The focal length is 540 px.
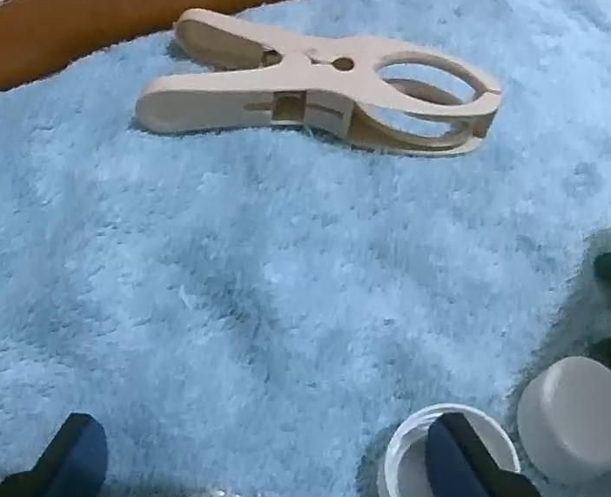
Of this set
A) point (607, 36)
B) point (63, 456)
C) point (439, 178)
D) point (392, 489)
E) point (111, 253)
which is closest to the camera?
point (63, 456)

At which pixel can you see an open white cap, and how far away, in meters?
(417, 483), 0.111 meters

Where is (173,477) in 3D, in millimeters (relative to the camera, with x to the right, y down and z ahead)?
(-29, 52, 110)

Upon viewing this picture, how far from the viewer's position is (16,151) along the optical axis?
0.154 metres

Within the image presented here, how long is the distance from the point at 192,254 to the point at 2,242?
2.27 inches

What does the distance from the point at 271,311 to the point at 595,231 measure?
0.109 m

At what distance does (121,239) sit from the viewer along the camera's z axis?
141 millimetres

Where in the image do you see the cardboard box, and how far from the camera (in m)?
(160, 0), 0.173 m

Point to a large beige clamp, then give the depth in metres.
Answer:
[317, 100], 0.158 metres

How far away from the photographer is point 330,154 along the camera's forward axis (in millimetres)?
164

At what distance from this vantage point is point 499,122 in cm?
18.0

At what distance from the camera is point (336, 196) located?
15.5 cm

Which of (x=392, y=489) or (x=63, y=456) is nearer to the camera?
(x=63, y=456)

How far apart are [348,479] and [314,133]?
0.342ft

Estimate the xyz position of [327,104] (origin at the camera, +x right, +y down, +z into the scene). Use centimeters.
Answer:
(0.7, -4.4, 15.9)

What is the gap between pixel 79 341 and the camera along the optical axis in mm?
124

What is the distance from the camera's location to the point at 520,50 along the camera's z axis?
0.206 m

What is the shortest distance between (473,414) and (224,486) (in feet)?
0.199

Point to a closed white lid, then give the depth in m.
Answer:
[578,418], 0.111 m

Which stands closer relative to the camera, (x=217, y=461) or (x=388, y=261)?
(x=217, y=461)

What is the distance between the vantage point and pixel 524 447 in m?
0.116
